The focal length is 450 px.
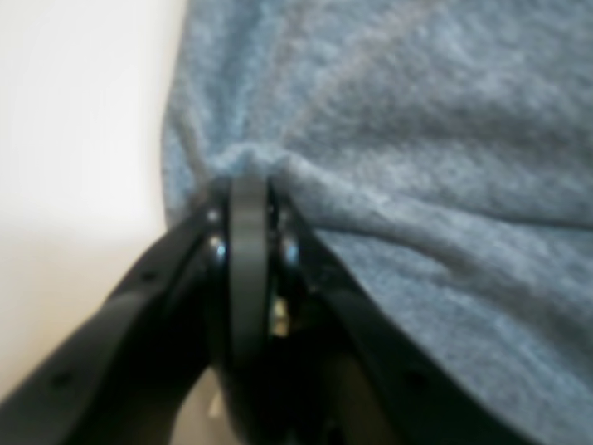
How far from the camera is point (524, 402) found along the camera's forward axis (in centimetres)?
11.2

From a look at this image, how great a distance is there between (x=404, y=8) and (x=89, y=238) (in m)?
0.113

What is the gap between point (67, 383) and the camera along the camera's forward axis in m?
0.058

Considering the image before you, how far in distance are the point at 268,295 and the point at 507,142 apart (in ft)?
0.241

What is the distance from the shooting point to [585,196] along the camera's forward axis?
0.118 metres

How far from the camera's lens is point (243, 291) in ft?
0.311

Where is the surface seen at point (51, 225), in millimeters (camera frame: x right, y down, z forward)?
(-79, 1, 137)

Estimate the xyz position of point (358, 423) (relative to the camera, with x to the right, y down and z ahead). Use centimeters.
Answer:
(0.9, 3.0, 6.9)

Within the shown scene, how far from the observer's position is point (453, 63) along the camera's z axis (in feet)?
0.399

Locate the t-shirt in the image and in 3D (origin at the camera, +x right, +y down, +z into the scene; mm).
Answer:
(493,177), at (50, -12, 122)

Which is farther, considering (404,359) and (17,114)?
(17,114)

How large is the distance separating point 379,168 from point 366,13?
1.73 inches

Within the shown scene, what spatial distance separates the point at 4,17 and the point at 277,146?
110mm

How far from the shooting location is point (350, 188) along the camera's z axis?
12.1 cm

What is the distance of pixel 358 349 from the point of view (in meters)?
0.069

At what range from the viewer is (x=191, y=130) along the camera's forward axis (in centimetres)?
12.3
